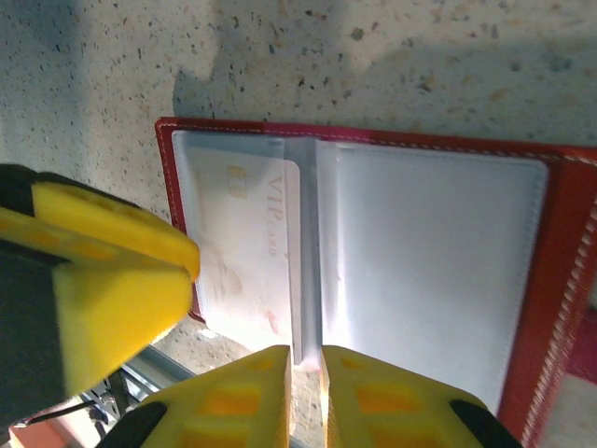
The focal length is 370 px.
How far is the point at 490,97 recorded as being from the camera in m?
0.088

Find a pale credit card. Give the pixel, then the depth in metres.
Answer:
(247, 233), 0.140 metres

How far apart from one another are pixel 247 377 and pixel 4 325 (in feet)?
0.190

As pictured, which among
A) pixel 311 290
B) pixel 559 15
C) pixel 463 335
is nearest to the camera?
pixel 559 15

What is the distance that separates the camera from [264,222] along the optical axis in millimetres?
134

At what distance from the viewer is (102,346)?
9.1 cm

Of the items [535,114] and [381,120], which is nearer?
[535,114]

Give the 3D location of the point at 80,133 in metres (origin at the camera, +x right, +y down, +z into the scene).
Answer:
(-0.128, -0.055, 0.211)

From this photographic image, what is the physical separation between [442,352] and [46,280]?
0.352 ft

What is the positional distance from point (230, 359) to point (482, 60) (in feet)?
0.596

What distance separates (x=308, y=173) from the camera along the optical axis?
117 millimetres

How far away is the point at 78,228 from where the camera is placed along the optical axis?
5.09 inches

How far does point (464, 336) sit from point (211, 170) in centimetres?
10.3

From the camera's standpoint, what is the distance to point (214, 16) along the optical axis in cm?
12.7

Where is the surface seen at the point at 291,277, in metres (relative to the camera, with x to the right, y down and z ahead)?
(-0.003, 0.018, 0.136)

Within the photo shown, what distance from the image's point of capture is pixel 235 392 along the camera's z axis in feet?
0.231

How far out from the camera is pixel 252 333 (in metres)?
0.161

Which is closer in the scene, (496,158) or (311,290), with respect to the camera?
(496,158)
